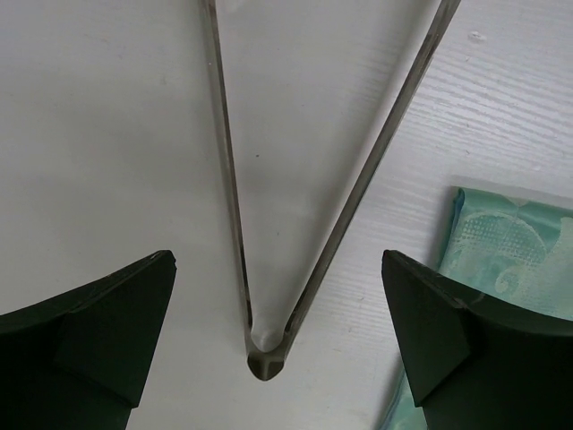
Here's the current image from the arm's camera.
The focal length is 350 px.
Query: Quick one: depth of the spot at pixel [500, 120]?
Result: Close to 0.175 m.
Query: Can you tell me which is farther away, the spot at pixel [158, 53] or the spot at pixel [418, 304]?
Result: That's the spot at pixel [158, 53].
Query: Where along the depth axis is the spot at pixel [292, 162], counting from the camera?
Result: That's 0.186 m.
